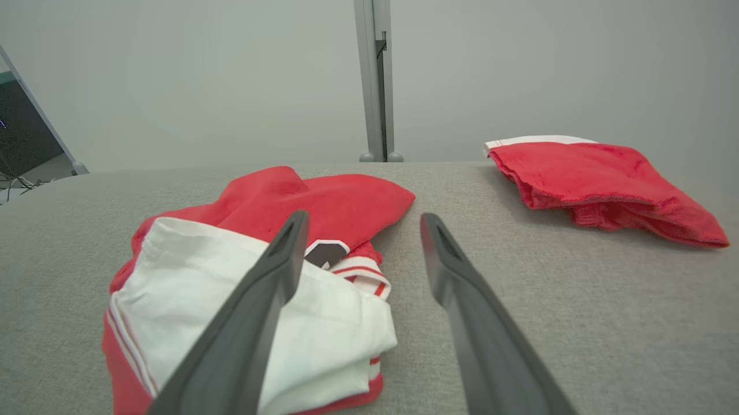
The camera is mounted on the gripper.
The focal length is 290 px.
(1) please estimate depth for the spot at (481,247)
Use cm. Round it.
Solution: About 23 centimetres.
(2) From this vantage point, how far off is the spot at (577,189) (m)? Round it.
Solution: About 0.22 metres.
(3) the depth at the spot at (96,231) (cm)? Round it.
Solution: About 30 centimetres.
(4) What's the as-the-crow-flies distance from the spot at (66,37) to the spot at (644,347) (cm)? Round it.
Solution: About 112 centimetres.
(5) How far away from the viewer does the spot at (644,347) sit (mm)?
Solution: About 155 millimetres.
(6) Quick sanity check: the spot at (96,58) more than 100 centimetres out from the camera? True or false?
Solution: False.
